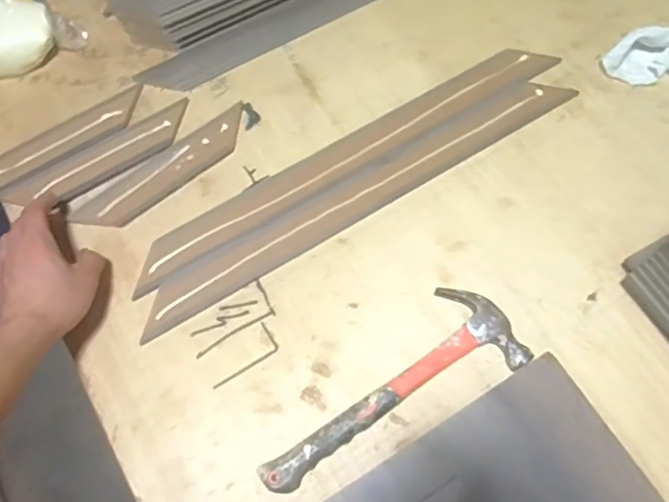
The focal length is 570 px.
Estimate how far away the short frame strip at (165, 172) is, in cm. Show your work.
Edges: (68, 220), (242, 102)
Real span ≈ 22.9 cm
Apparent span = √((242 − 68)² + (220 − 102)²) = 210 px
Depth = focal length × real span / apparent span = 570 × 22.9 / 210 = 62.2 cm
